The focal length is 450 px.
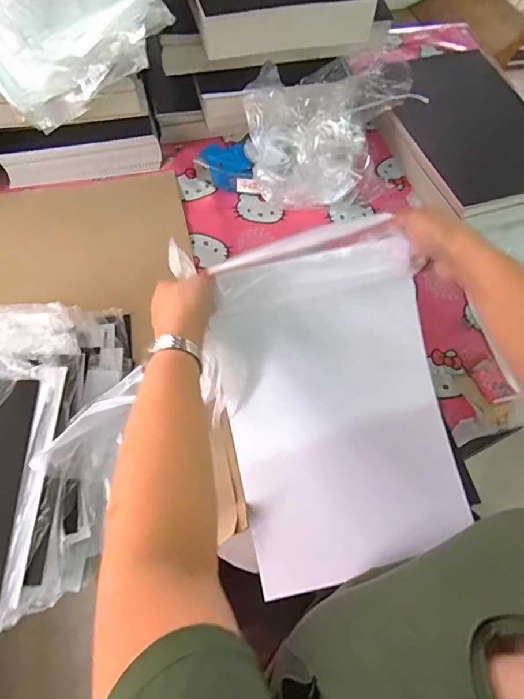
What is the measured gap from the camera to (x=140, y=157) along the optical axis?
0.775m

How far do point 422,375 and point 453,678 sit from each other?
0.379 meters

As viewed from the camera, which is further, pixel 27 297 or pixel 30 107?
pixel 27 297

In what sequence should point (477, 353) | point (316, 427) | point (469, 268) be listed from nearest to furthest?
1. point (469, 268)
2. point (316, 427)
3. point (477, 353)

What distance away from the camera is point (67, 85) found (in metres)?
0.584

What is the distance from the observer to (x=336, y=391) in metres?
0.558

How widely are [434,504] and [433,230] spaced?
316mm

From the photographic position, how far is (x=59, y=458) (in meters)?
0.489

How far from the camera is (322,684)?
0.228 meters

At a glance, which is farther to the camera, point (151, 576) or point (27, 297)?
point (27, 297)

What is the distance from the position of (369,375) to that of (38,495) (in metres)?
0.398

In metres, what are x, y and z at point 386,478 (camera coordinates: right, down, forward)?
(0.152, 0.157, 0.546)

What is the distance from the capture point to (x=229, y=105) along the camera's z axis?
0.716m

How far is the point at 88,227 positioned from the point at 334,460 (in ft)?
1.682

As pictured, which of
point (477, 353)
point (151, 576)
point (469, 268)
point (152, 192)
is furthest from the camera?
point (152, 192)

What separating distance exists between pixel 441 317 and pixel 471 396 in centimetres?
13.0

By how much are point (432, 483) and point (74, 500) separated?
413 millimetres

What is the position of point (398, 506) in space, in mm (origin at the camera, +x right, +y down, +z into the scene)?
(164, 189, 536)

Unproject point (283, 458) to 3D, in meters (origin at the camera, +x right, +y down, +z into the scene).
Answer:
(0.026, 0.134, 0.545)

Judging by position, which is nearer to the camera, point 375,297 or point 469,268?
point 469,268

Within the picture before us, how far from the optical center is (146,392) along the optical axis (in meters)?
0.368

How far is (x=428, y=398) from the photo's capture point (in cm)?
54.5

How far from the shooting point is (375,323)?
21.40 inches
